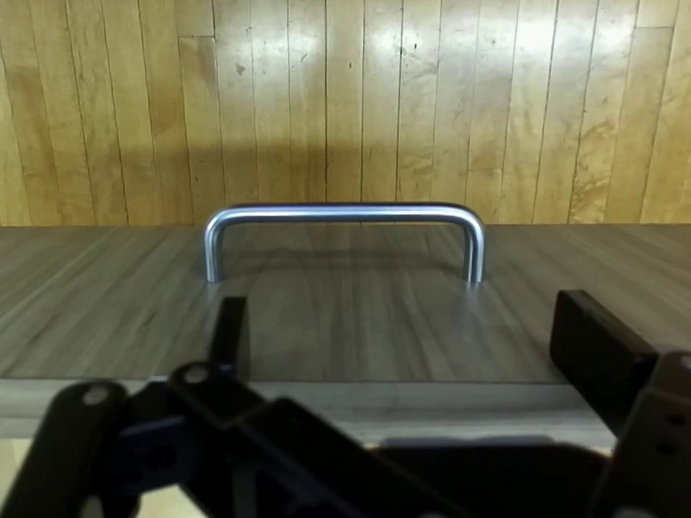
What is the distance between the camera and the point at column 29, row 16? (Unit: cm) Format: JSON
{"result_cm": 85.4}
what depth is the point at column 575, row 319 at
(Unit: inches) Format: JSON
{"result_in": 6.1}
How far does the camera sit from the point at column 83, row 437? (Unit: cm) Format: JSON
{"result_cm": 9.2}
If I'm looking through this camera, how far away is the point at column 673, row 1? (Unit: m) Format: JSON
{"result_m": 0.907}
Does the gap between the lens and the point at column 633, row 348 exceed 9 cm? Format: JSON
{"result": true}
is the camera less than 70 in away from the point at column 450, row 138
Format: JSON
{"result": true}
